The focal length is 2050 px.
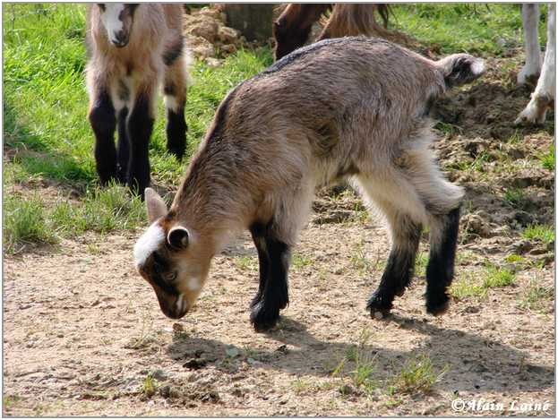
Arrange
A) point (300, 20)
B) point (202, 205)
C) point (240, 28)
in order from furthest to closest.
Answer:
point (240, 28), point (300, 20), point (202, 205)

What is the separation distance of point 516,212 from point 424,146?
12.9 feet

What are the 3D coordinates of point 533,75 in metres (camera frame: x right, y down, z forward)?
(2.64, -1.40, 21.25)

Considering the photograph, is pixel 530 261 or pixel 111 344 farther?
pixel 530 261

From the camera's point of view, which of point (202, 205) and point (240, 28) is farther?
point (240, 28)

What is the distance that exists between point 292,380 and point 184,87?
8858 millimetres

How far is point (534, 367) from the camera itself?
12102mm

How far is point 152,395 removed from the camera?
37.0ft

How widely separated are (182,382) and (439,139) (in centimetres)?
871

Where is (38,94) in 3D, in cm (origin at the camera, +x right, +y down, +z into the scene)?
(-247, -119, 2102)

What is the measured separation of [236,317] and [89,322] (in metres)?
1.04

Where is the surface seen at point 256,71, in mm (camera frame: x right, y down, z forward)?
(-254, -1573, 23187)

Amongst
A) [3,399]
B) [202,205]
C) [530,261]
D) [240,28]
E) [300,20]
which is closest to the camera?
[3,399]

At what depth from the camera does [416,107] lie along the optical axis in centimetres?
1337

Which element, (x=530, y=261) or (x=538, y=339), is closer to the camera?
(x=538, y=339)

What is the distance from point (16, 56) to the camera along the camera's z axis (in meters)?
21.9

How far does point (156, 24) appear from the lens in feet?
60.3

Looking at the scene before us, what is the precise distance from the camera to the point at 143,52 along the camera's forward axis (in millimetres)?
18219

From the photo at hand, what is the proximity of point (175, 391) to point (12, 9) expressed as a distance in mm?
13141

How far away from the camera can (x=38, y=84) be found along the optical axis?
2136 cm

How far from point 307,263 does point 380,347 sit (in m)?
3.04

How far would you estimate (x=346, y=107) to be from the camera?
1305 centimetres

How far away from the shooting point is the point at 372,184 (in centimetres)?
1330
